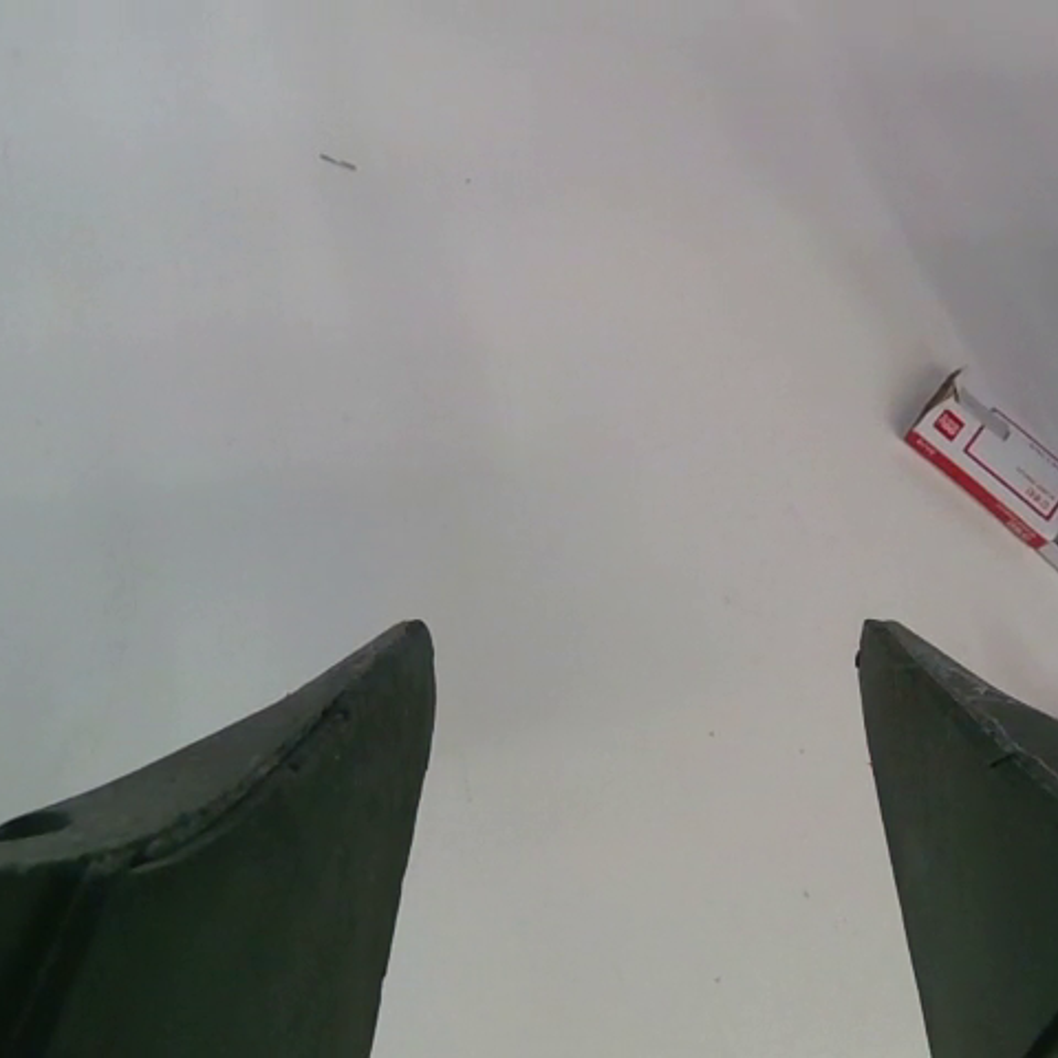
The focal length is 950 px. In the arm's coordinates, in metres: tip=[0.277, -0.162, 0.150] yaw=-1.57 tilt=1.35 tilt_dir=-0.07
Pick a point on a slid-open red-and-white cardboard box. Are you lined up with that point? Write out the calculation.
Slid-open red-and-white cardboard box: pixel (1032, 490)
Going straight down, the gripper lands at: (497, 807)
Error right in the image ≈ 0.195 m
Error up in the image ≈ 0.126 m
Image right, in the arm's axes = (cos(yaw), sin(yaw)) = (cos(-1.57), sin(-1.57)) = (0.001, -1.000)
Image up, in the arm's axes = (-sin(yaw), cos(yaw)) = (1.000, 0.001)
Move = error right × image right + error up × image up = 0.195 × (0.001, -1.000) + 0.126 × (1.000, 0.001) = (0.126, -0.195) m
Goal = tip + move = (0.277, -0.162) + (0.126, -0.195) = (0.403, -0.357) m
Distance to move = √(0.126² + (-0.195)²) = 0.232 m
Lined up (within 0.02 m)? 0.232 ≥ 0.02, so no
